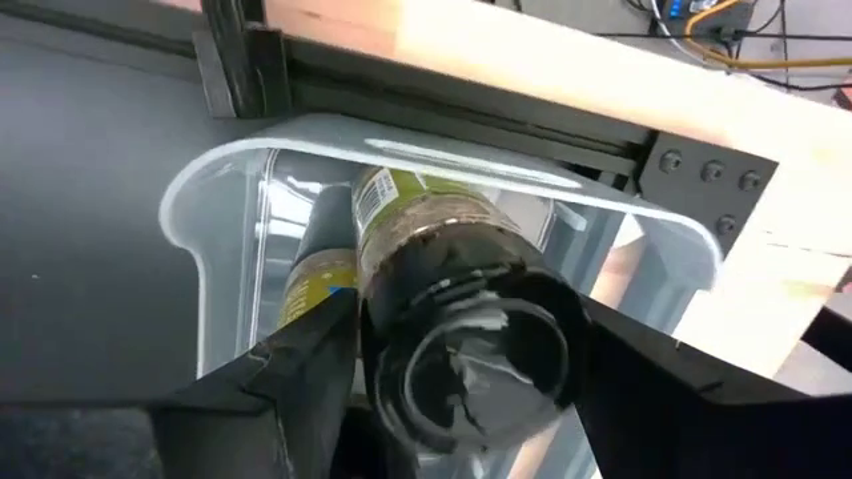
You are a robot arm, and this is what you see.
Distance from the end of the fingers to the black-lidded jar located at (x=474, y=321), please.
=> 3.2 cm
